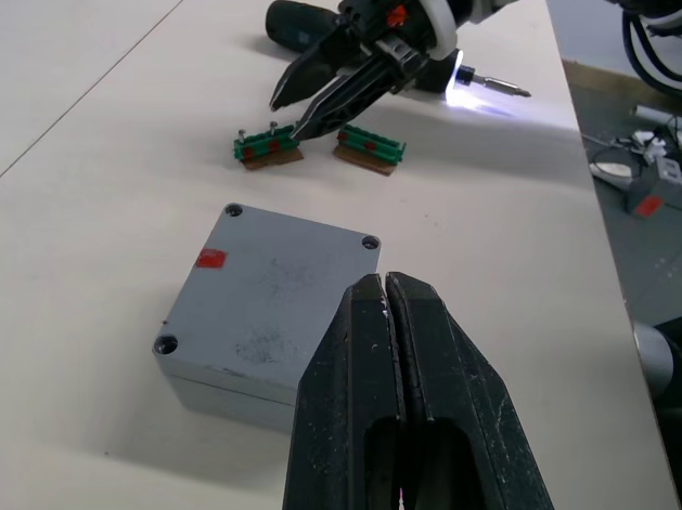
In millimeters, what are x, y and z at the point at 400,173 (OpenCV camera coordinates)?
(42, -58, 305)

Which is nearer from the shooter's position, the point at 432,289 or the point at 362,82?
the point at 432,289

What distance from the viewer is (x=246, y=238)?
178 millimetres

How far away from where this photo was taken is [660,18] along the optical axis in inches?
11.10

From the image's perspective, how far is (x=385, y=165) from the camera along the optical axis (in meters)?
0.31

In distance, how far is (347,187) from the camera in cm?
28.9

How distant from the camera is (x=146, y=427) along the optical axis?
18.1 cm

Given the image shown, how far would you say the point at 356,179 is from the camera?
296 mm

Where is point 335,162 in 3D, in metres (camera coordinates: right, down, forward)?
(-0.004, -0.065, 0.304)

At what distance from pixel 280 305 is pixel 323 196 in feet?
0.45

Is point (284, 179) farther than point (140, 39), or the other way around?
point (140, 39)

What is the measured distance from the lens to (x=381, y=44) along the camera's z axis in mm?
251

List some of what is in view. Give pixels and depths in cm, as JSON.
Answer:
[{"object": "lid", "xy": [280, 285], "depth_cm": 16.5}, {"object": "electric screwdriver", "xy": [304, 17], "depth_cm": 35.8}]

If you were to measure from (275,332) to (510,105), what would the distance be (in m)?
0.34

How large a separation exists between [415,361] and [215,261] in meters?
0.12

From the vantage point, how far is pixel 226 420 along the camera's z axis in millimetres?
186

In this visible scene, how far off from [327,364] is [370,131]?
289 mm

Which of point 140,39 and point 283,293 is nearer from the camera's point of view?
point 283,293
